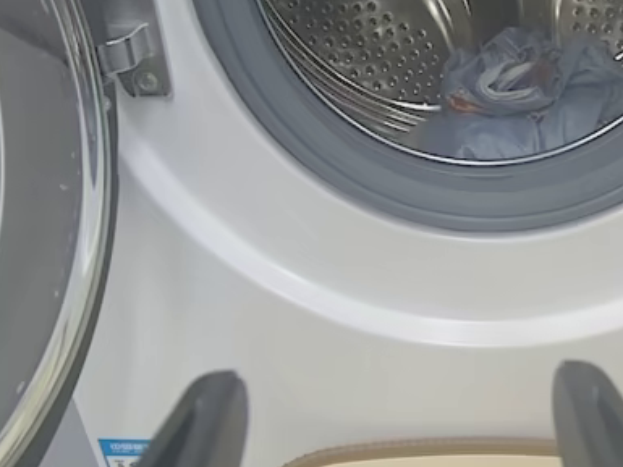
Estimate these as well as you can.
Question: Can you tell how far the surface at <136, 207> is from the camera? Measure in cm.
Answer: I'd estimate 48.4 centimeters.

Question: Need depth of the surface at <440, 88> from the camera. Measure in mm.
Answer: Approximately 647 millimeters.

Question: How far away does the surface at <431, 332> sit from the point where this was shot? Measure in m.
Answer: Close to 0.513 meters.

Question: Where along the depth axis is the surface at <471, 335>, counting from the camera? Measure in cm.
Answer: Depth: 51.0 centimeters.

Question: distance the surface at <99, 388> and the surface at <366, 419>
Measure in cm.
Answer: About 18.5 centimeters apart.

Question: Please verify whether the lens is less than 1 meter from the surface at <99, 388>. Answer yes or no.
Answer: yes

